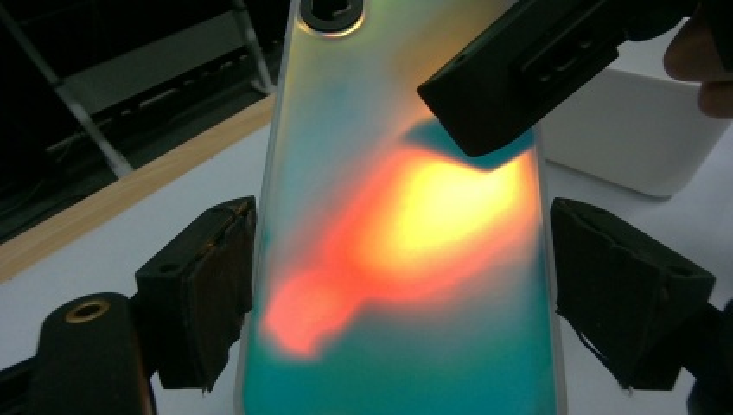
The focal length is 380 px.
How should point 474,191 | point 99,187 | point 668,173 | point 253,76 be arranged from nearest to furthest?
point 474,191 < point 668,173 < point 99,187 < point 253,76

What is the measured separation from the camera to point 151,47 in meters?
1.431

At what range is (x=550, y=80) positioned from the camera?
7.0 centimetres

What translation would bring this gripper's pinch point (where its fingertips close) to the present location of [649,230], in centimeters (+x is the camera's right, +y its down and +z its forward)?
(19.0, 1.0, 15.0)

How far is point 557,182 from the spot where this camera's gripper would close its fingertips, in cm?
24.8

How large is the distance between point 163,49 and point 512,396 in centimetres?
175.1

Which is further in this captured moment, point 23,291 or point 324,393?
point 23,291

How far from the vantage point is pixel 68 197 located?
1.473 metres

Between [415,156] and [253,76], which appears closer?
[415,156]

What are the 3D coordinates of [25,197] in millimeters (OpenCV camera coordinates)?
(-1378, -39, 1506)

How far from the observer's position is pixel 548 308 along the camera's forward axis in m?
0.079

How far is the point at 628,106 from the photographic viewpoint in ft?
0.819

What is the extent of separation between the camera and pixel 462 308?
77 millimetres

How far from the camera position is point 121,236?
33.4 cm

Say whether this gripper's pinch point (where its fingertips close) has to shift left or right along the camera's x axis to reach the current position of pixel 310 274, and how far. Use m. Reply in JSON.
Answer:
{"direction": "left", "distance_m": 0.022}

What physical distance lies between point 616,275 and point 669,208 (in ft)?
0.900

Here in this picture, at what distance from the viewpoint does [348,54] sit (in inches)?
3.72

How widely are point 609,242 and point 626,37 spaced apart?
0.141 ft

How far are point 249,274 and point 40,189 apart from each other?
6.430ft

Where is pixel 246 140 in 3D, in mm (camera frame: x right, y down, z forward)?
(-132, -74, 417)

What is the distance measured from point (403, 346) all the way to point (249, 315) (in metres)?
0.032

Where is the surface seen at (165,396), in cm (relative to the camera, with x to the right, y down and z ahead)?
(-12.1, 11.5, 22.5)

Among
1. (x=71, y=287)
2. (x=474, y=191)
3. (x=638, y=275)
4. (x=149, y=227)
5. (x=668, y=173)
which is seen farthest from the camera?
(x=149, y=227)

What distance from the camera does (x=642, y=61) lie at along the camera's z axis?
31.0 centimetres

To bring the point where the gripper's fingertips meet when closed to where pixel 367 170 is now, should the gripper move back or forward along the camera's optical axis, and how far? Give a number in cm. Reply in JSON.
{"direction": "back", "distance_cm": 2.7}

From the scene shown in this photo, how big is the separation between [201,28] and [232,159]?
1434 millimetres

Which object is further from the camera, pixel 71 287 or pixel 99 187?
pixel 99 187
